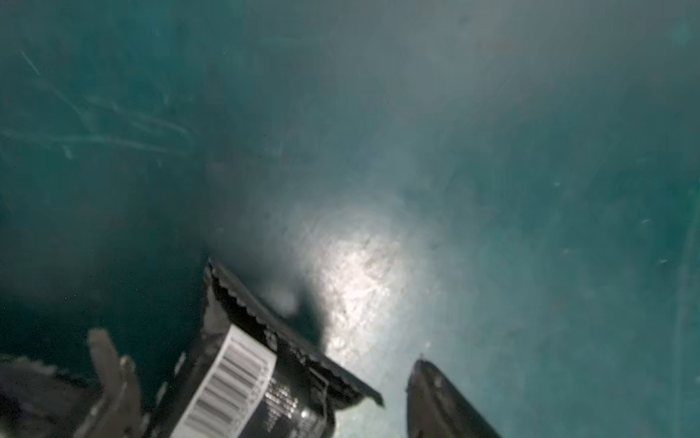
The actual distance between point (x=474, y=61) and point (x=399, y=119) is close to 4 centimeters.
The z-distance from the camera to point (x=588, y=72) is 17 centimeters.
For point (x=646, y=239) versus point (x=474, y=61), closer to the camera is point (x=474, y=61).
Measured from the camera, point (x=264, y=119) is 11 centimeters away.
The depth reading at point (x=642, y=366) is 19 centimeters.
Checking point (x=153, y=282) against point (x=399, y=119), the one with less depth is point (x=153, y=282).
